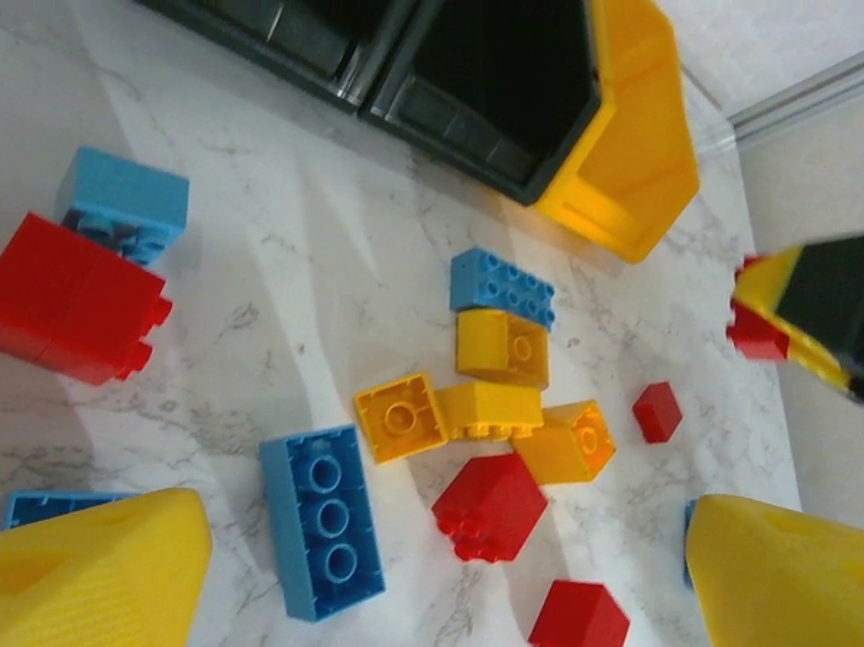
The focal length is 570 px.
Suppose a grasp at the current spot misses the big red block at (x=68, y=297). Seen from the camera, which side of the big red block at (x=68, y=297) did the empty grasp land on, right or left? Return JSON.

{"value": "right"}

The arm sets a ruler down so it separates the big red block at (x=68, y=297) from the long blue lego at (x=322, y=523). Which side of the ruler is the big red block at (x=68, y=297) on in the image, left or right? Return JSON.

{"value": "left"}

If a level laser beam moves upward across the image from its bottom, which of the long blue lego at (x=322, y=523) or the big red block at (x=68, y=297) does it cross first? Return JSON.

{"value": "the long blue lego"}

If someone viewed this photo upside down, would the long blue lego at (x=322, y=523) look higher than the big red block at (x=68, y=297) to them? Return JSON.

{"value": "yes"}

